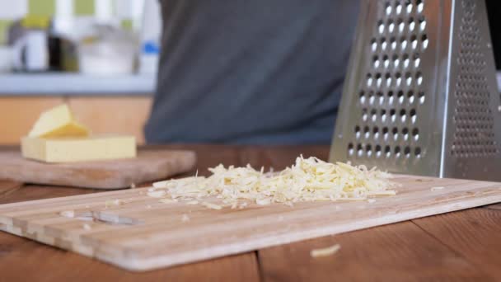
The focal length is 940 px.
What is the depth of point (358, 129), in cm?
98.0
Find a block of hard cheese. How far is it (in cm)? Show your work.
Position in the image: (78, 148)
Endpoints: (21, 149), (135, 147)
Apparent size = √((135 - 21)² + (149 - 147)²) = 114 px
Physical size ≈ 12.0 cm
Depth = focal length × physical size / apparent size = 940 × 12.0 / 114 = 98.9 cm
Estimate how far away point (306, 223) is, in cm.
67.5
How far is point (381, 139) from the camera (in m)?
0.96
